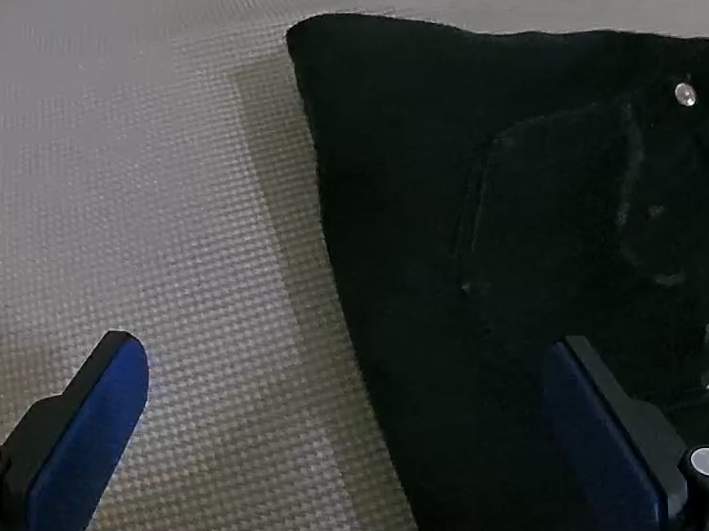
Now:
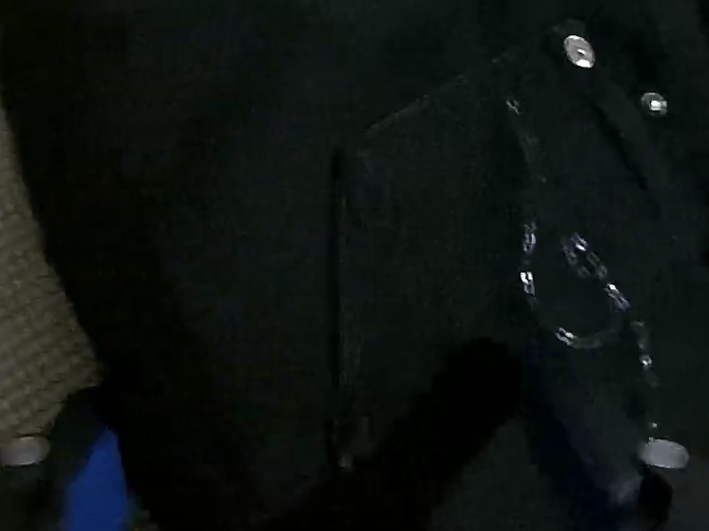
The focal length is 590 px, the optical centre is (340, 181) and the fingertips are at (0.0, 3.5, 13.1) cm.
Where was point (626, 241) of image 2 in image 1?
[705, 233]
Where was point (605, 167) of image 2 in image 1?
[697, 178]
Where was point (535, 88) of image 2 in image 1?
[649, 121]
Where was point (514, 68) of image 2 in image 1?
[631, 105]
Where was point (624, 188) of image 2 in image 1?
out of view
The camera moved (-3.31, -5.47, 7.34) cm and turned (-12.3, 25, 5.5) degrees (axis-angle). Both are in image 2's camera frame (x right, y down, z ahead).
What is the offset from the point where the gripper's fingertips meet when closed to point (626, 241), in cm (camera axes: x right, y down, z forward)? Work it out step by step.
Same point in image 1: (705, 233)
Lens distortion: too large to triangulate
Depth ≈ 14.9 cm
Right of the camera ≈ 7.9 cm
Down from the camera ≈ 1.7 cm
Offset = (right, down, depth) - fingertips = (7.9, 1.7, 14.9) - (0.0, 3.5, 13.1) = (7.9, -1.8, 1.8) cm
Between the fingers? no
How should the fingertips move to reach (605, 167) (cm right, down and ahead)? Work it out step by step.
Same point in image 1: (697, 178)
Lens distortion: too large to triangulate
Depth ≈ 15.6 cm
Right of the camera ≈ 7.6 cm
Down from the camera ≈ -0.4 cm
Offset = (right, down, depth) - fingertips = (7.6, -0.4, 15.6) - (0.0, 3.5, 13.1) = (7.6, -3.9, 2.5) cm
Between the fingers? no
